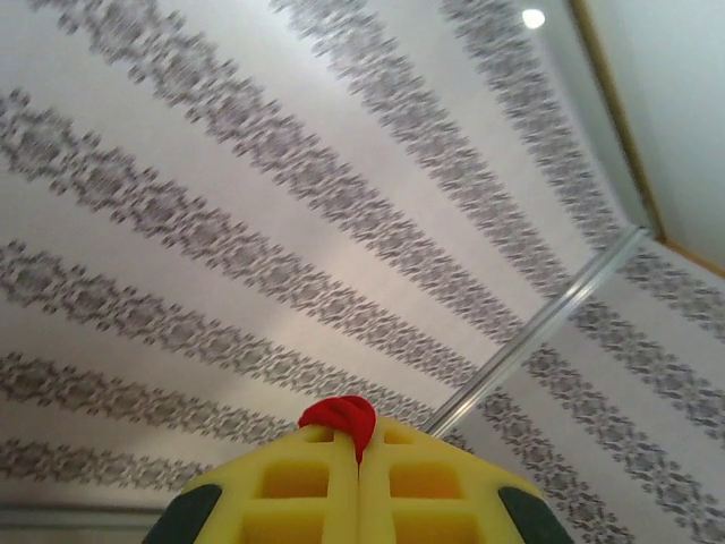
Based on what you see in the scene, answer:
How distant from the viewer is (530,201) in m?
0.738

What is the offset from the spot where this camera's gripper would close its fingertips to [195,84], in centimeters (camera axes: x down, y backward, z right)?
(-21.8, -33.2, -15.4)

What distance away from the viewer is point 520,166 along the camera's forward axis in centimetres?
68.3

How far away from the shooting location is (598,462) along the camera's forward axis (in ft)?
2.587

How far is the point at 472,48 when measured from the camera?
536mm

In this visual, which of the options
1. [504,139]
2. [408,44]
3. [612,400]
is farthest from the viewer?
[612,400]

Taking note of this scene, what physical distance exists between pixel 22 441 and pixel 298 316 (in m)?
0.390

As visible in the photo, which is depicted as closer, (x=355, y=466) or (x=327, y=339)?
(x=355, y=466)

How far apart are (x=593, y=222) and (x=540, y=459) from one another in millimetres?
465

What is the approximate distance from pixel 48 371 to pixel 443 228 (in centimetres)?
56.2

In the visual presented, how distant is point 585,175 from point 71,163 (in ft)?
2.451

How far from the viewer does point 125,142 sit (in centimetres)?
42.8

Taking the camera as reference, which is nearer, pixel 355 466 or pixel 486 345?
pixel 355 466

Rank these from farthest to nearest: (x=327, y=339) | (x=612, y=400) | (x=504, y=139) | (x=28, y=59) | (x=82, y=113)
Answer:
1. (x=612, y=400)
2. (x=327, y=339)
3. (x=504, y=139)
4. (x=82, y=113)
5. (x=28, y=59)

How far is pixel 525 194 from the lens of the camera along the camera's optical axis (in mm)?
722

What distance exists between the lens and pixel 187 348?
604 millimetres

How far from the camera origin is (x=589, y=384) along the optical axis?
0.846 meters

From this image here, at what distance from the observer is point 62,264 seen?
468 mm

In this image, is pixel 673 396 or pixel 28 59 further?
pixel 673 396

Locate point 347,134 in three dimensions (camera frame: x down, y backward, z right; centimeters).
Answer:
(-16.8, -52.9, -0.9)

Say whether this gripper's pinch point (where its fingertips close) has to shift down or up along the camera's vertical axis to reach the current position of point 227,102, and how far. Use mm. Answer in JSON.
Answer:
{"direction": "up", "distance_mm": 209}

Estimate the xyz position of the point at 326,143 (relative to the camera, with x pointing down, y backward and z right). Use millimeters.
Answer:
(-155, -522, -33)

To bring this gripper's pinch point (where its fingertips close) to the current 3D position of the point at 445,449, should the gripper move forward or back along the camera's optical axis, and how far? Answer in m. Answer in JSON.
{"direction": "back", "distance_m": 0.018}

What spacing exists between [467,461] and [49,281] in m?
0.528

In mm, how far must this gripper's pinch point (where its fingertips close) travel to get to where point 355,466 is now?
24

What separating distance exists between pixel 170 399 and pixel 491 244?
1.843ft

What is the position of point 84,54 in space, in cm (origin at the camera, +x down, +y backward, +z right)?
(-18.8, -37.5, -23.0)
